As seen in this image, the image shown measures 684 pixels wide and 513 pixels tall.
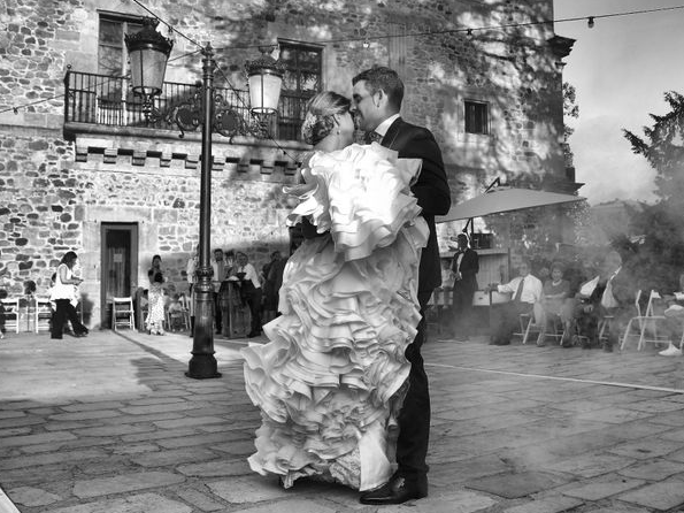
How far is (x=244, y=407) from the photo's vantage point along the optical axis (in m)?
5.14

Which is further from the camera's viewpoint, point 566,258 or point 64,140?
point 64,140

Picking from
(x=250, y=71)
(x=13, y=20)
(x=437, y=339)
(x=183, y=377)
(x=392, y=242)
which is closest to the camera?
(x=392, y=242)

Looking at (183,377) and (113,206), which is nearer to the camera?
(183,377)

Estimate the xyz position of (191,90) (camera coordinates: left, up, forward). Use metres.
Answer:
(3.47, 3.83, 15.26)

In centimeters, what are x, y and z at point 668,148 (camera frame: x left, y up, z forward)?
(-113, 37, 229)

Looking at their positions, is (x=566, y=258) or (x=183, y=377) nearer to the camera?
(x=183, y=377)

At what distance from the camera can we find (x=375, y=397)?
2.83m

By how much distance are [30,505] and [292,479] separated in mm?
1105

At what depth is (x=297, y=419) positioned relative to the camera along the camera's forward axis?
285cm

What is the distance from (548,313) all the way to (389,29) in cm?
1062

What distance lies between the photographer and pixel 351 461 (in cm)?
284

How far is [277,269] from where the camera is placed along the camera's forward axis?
1217 cm

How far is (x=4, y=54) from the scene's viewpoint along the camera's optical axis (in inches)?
542

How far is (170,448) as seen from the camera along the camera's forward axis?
3.83 meters

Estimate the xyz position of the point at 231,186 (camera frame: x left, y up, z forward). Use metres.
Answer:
(2.62, 1.65, 15.72)

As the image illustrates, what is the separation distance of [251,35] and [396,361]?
14.6 metres

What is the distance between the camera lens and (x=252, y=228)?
1587 cm

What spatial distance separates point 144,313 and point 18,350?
4346 millimetres

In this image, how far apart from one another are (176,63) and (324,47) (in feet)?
12.8

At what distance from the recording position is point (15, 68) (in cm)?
1383

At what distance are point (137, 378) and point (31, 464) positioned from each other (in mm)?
3300

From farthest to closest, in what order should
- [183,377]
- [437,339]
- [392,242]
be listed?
[437,339]
[183,377]
[392,242]
